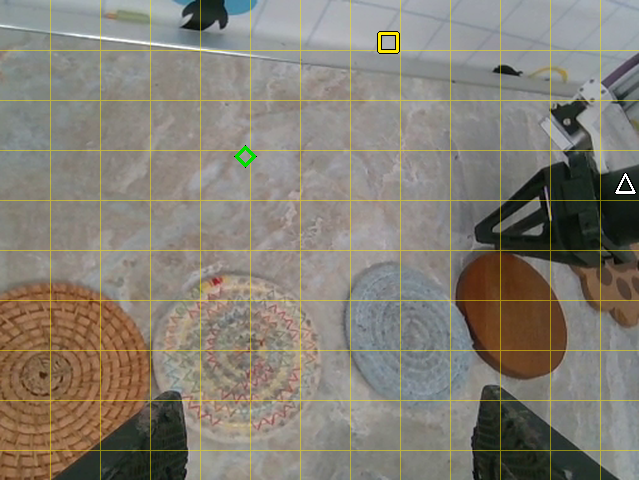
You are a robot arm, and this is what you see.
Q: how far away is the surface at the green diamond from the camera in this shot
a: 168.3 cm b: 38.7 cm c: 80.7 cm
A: b: 38.7 cm
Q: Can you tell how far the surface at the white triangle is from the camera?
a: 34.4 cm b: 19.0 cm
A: a: 34.4 cm
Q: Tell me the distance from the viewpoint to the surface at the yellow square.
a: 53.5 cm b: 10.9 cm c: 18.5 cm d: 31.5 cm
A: a: 53.5 cm
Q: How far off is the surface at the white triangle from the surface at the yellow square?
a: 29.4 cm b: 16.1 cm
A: a: 29.4 cm
